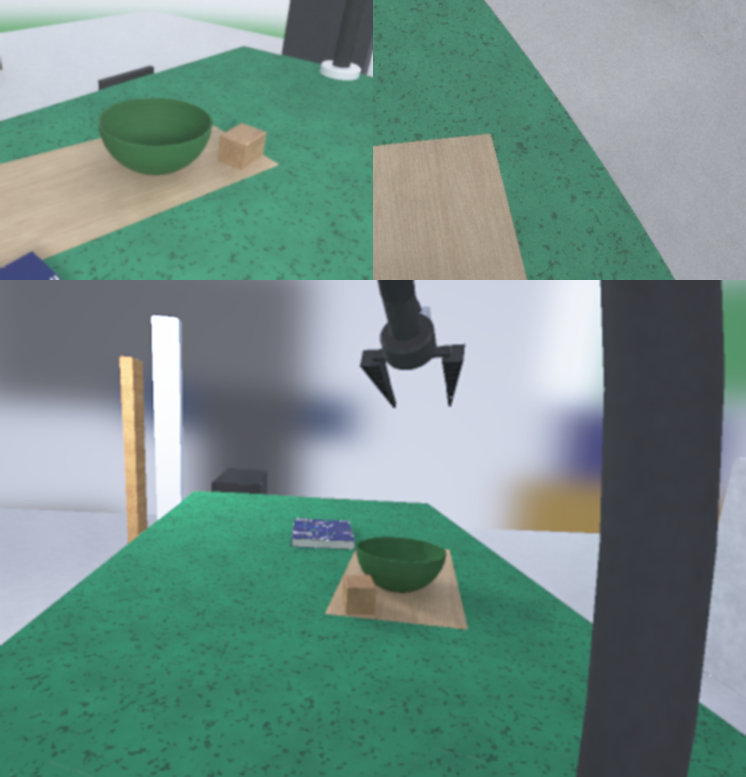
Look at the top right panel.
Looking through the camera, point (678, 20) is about 252 centimeters away.
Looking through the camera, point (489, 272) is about 41 centimeters away.
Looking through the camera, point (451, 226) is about 43 centimeters away.
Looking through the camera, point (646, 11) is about 249 centimeters away.
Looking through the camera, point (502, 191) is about 47 centimeters away.
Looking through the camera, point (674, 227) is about 163 centimeters away.
